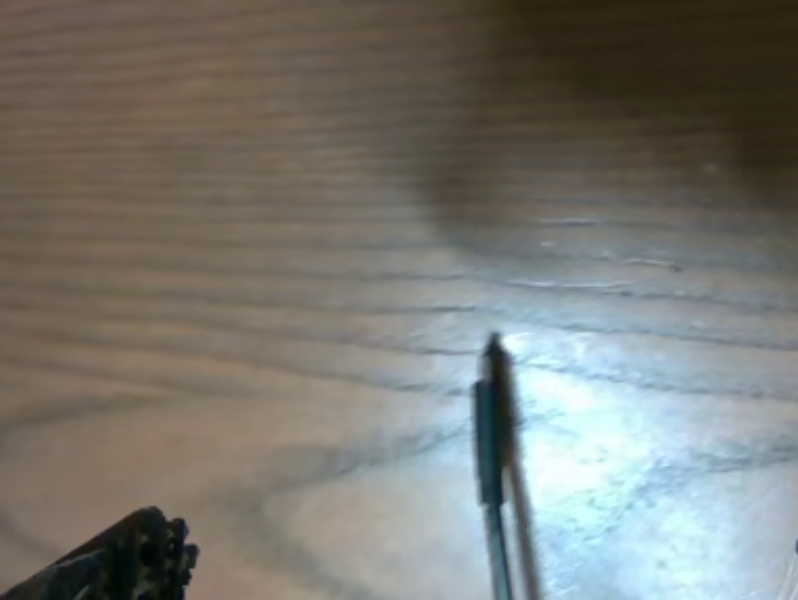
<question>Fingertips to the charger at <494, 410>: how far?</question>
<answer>0.074 m.</answer>
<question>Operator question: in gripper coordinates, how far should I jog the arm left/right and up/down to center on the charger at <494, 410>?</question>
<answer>0.006 m right, then 0.022 m down.</answer>
